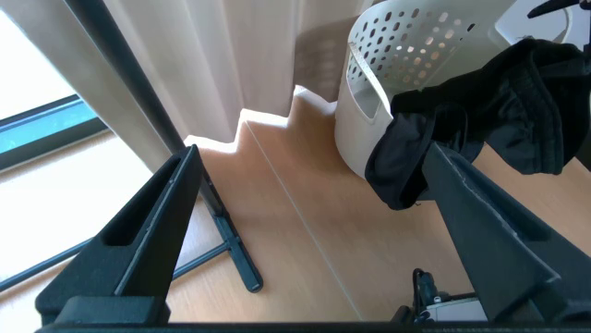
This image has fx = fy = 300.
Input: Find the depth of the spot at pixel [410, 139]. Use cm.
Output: 50.1cm.
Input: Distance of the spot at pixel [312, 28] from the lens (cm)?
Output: 70.7cm.
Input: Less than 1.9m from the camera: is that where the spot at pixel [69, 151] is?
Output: Yep.
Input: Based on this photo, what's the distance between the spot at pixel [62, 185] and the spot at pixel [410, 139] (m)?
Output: 0.837m.
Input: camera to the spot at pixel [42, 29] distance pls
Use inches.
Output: 14.6in.
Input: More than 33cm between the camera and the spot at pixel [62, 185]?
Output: Yep.
